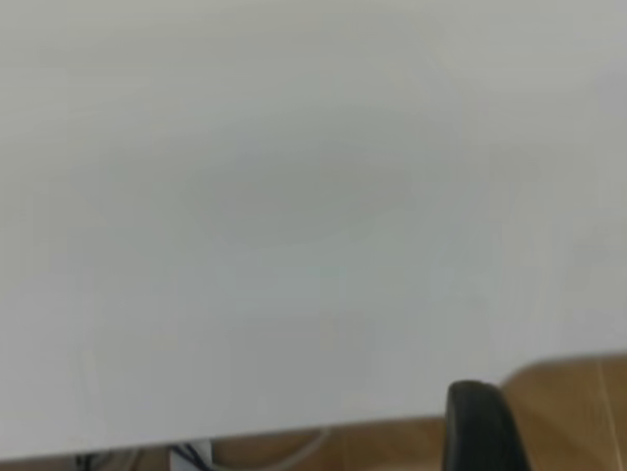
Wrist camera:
The camera is separated from the surface at 236,395 by 0.443 m.
The camera is separated from the surface at 337,360 by 0.448 m.
The camera is separated from the surface at 23,364 by 0.452 m.
The camera is separated from the surface at 365,41 by 0.509 m.
The camera is separated from the surface at 559,326 by 0.452 m.
The camera is separated from the surface at 530,189 by 0.477 m.
Along the camera's viewing axis, the surface at 95,220 is 0.477 m out.
Straight-line distance, the surface at 530,189 to the surface at 95,220: 0.256 m.
